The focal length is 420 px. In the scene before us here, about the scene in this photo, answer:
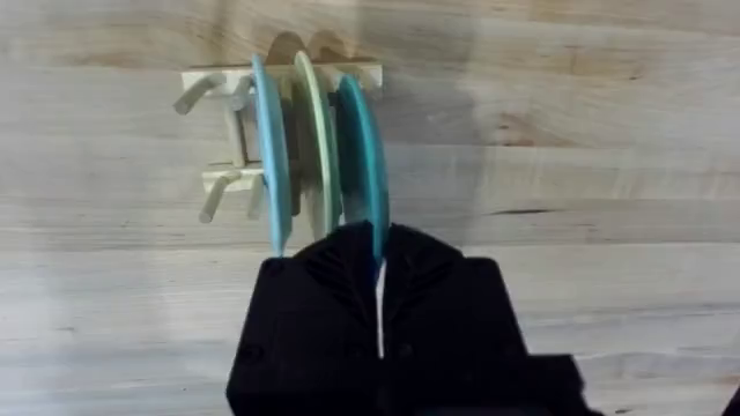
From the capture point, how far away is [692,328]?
0.457 metres

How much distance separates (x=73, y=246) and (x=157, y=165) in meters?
0.095

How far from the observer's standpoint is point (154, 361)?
14.72 inches

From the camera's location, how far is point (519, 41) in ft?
0.974

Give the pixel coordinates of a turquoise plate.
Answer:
(360, 151)

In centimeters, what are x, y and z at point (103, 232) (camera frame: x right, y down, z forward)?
(-20.3, 2.3, 31.5)

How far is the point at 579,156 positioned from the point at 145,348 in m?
0.401

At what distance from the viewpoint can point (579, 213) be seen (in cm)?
36.8

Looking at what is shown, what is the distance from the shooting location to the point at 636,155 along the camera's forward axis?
35.1 centimetres

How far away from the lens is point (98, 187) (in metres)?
0.300

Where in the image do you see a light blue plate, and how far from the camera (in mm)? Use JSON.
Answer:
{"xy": [268, 151], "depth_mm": 204}

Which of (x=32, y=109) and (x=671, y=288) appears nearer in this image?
(x=32, y=109)

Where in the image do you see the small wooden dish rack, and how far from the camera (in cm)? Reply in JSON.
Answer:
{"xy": [221, 86], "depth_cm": 26.7}

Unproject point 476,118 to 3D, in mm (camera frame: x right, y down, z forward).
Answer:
(76, -63, 317)

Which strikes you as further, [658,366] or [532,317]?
[658,366]

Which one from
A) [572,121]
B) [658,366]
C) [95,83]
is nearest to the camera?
[95,83]

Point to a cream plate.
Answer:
(315, 143)

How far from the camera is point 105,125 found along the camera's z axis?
0.283m

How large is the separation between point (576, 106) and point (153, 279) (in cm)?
35.8

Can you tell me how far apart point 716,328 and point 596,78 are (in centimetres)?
34.5

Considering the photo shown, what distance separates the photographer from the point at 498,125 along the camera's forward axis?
0.322 m
